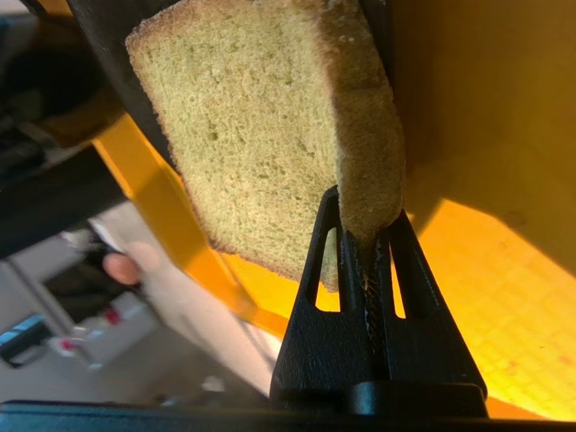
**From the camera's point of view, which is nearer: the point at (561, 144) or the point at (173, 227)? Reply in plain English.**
The point at (561, 144) is in front.

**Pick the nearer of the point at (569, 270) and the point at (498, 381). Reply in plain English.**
The point at (569, 270) is the nearer one.

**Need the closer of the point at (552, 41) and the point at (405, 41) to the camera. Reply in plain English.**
the point at (552, 41)

